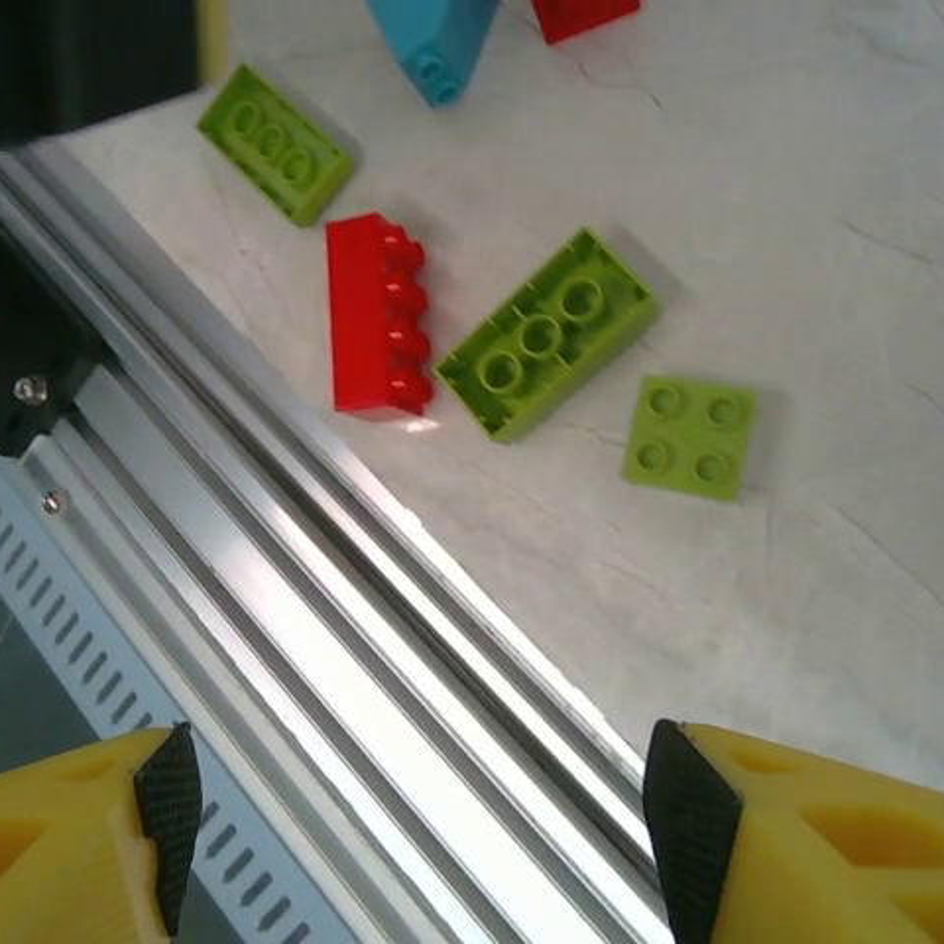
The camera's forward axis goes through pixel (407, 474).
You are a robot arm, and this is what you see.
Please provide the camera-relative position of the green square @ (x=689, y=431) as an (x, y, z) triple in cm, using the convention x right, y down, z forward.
8.0, -1.2, 21.8
